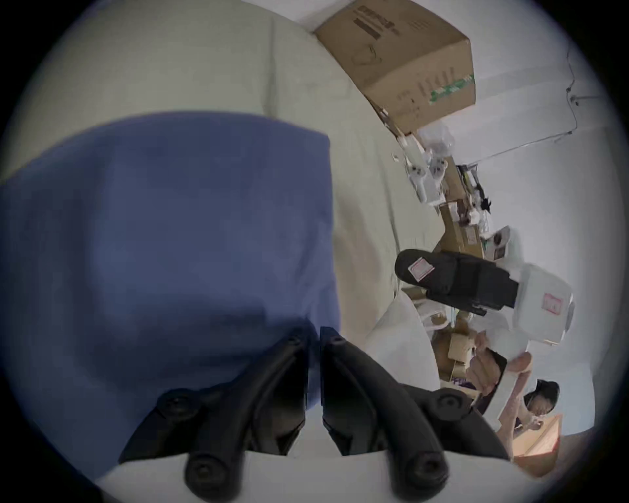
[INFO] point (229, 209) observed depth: 111 millimeters
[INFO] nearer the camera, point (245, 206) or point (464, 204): point (245, 206)
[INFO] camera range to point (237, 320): 102 millimeters
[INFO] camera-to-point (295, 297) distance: 134 millimeters
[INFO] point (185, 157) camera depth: 93 millimeters
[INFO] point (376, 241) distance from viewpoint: 232 millimeters
